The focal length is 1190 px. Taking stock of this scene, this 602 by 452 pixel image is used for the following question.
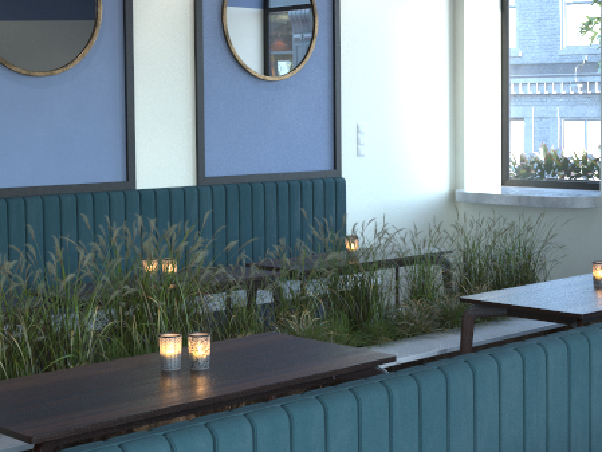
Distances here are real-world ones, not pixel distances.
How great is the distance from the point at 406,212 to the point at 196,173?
6.76 ft

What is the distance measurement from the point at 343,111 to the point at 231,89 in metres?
1.06

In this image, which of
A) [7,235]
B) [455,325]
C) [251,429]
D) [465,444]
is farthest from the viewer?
[7,235]

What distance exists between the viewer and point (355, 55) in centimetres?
877

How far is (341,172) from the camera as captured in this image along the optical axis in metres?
8.71

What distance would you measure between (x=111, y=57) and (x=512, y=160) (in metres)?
3.80

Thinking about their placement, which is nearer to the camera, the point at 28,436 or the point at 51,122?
the point at 28,436

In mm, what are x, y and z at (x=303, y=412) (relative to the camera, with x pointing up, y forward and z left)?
(-433, 2801, -8)

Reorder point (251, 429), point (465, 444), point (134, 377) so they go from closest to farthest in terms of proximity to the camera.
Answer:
point (251, 429) < point (465, 444) < point (134, 377)

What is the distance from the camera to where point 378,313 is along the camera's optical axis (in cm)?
608

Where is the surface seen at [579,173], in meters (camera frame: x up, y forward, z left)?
(0.41, 9.28, -2.21)

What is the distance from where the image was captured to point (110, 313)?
523cm

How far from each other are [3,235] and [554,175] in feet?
14.9

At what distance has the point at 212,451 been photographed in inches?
103

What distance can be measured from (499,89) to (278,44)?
236 centimetres

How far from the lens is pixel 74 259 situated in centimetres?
721

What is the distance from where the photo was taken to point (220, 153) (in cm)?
798

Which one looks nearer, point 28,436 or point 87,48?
point 28,436

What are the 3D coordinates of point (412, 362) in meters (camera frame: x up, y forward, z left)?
(-0.65, 5.70, -0.53)

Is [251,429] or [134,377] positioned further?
[134,377]

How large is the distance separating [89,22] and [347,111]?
2.25m

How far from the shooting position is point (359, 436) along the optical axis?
2.93m

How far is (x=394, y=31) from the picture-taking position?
903cm
